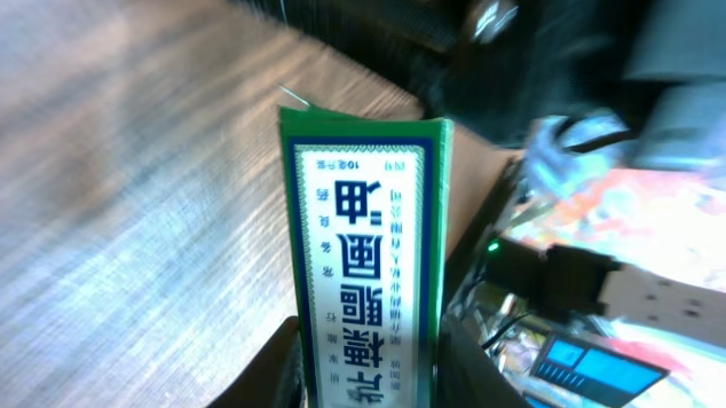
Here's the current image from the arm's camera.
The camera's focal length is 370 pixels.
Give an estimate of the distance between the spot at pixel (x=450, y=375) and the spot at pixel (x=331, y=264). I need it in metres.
I get 0.033 metres.
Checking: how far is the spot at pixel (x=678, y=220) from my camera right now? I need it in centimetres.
Somewhere near 81.5 centimetres.
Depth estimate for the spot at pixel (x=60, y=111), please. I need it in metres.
Its depth is about 0.092 metres.
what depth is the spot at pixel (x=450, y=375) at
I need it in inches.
Around 2.9 inches.
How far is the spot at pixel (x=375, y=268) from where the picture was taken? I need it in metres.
The camera is 0.074 metres from the spot at pixel (x=375, y=268).
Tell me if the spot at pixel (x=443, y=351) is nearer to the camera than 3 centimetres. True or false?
False.
